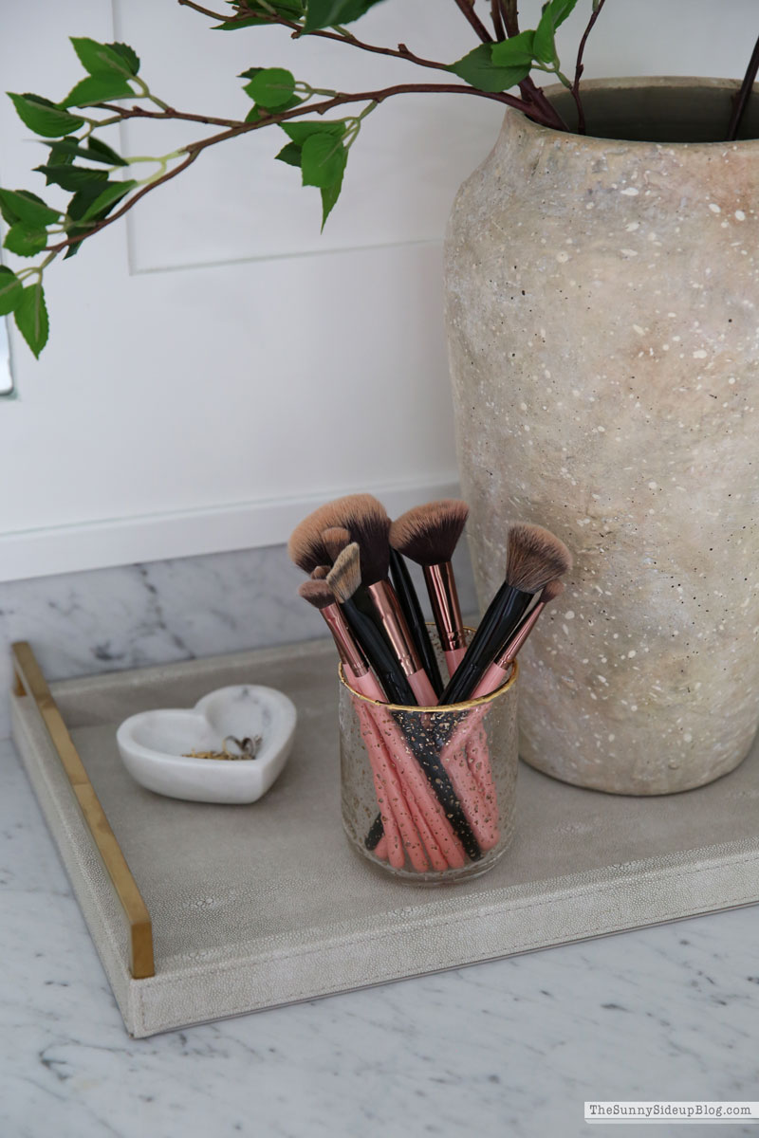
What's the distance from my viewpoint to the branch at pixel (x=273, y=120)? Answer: 83.0 cm
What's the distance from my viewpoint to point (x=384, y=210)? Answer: 106.5 cm
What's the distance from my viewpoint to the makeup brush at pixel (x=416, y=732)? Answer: 88.7 cm
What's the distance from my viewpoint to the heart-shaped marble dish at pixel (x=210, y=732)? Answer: 103.3 cm
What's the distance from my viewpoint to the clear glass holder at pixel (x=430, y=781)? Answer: 90.0 cm
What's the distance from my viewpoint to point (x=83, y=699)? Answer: 108.4 cm
